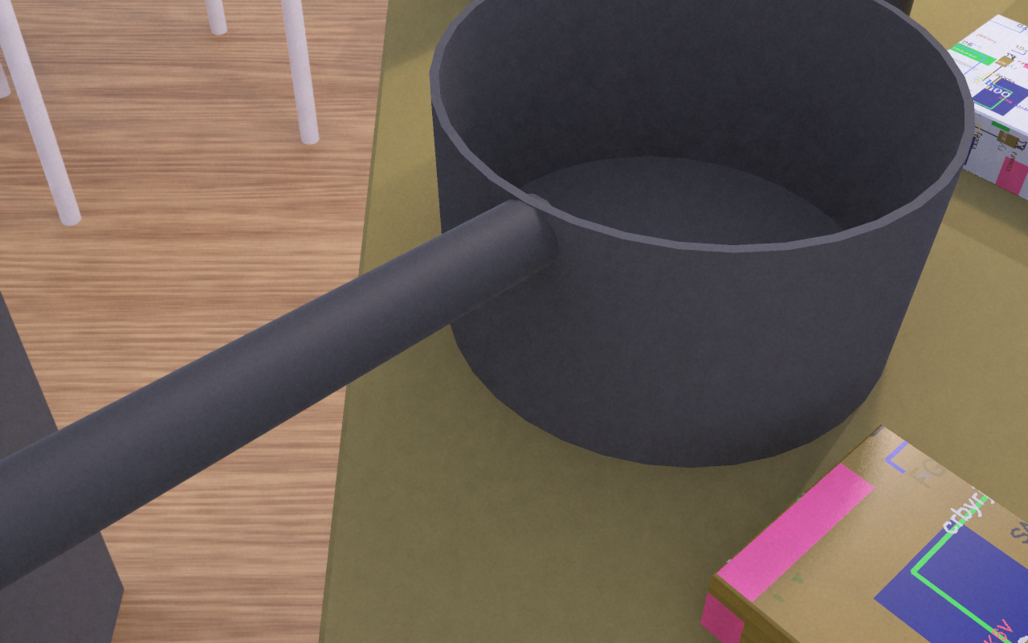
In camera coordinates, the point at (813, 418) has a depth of 37cm.
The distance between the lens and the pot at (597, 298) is 33cm.
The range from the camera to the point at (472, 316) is 38cm.
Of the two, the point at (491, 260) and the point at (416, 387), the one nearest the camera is the point at (491, 260).
